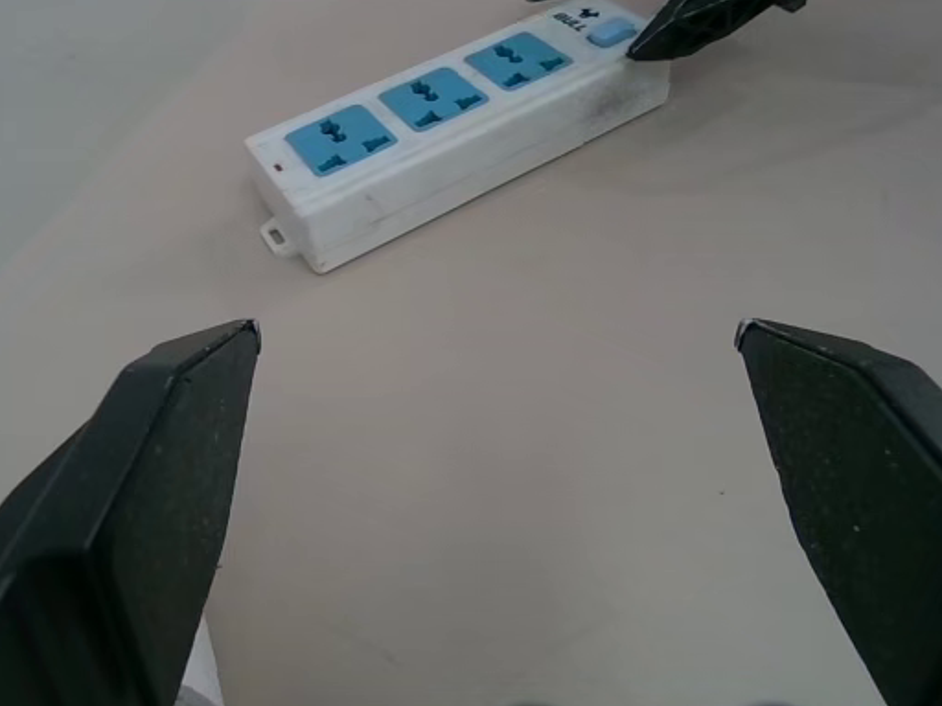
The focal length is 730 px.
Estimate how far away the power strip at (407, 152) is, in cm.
28.7
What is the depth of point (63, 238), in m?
0.306
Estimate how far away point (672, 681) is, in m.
0.164
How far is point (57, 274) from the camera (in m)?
0.290
